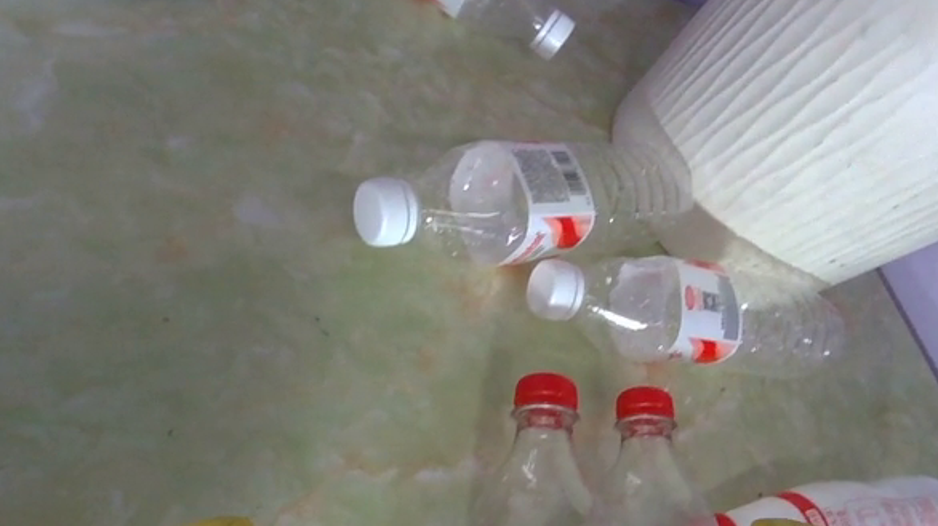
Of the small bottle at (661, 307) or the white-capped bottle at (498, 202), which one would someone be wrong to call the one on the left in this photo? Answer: the small bottle
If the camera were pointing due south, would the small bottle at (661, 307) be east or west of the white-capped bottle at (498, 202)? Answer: west
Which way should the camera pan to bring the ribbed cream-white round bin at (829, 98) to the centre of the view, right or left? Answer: right
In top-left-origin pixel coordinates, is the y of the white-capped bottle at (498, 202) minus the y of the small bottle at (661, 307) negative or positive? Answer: negative
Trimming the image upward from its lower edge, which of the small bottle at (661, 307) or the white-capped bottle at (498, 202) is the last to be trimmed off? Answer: the white-capped bottle
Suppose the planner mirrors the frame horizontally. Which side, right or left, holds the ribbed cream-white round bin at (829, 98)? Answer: left
